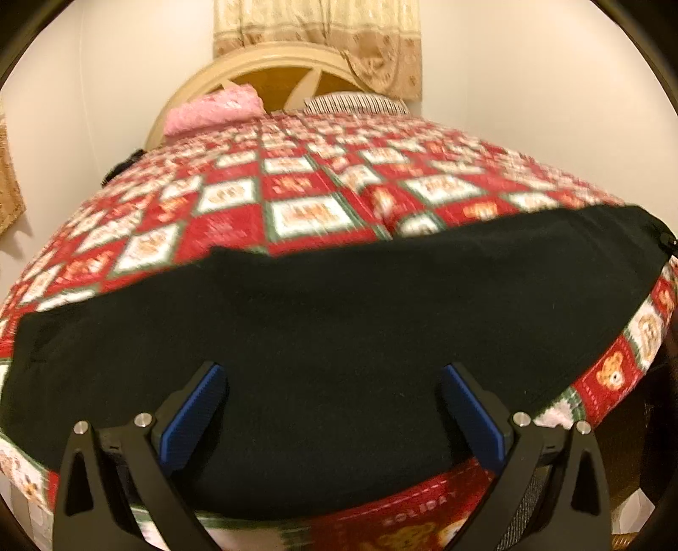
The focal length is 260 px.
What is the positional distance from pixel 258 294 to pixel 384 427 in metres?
0.10

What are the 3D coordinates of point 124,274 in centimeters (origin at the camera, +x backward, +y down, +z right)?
(-20.8, -1.5, -21.6)

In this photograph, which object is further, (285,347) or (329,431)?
(285,347)

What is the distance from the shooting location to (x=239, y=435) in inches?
3.80

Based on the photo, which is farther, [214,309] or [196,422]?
[214,309]

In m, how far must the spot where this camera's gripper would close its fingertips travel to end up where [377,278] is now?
0.05

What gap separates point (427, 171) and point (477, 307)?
11.18 inches

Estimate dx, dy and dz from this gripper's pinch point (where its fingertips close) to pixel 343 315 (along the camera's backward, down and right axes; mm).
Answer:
(-9, -20, 7)

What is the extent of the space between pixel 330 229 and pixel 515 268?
169 millimetres

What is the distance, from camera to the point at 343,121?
34.54 inches

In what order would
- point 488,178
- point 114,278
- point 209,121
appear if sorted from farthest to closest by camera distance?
point 209,121
point 488,178
point 114,278

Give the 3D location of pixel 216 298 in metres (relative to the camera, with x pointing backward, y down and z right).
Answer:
(-0.146, 0.006, -0.069)

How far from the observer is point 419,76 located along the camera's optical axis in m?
1.40

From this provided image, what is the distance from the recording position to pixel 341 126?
2.512 feet

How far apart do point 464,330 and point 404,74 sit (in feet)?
6.84

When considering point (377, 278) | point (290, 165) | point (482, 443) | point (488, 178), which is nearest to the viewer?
point (482, 443)

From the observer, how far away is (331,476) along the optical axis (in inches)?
3.38

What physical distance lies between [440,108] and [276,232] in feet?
7.20

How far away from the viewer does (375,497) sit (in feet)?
0.27

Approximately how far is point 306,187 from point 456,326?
0.27 meters

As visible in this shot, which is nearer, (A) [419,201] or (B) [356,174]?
(A) [419,201]

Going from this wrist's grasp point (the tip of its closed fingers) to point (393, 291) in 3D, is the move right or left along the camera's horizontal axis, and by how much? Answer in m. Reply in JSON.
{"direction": "right", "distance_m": 0.037}

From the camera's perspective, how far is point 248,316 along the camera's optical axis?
0.14 metres

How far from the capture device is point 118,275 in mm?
208

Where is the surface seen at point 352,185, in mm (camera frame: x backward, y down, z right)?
(-326, -138, 28)

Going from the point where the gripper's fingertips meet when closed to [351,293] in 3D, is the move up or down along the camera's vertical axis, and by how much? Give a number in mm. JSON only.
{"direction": "up", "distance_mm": 32}

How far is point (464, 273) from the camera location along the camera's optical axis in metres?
0.16
